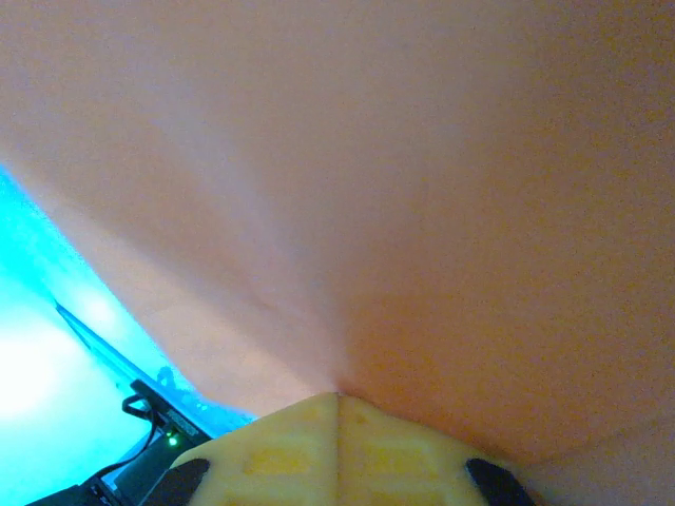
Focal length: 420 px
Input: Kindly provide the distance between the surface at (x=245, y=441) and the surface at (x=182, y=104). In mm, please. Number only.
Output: 61
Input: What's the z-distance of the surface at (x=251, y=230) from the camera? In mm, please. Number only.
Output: 87
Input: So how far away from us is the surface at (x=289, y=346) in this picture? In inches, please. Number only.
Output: 4.3
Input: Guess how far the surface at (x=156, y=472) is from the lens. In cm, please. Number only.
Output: 32.5
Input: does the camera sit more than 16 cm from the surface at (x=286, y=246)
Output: No.
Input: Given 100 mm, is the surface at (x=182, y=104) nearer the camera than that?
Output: Yes.
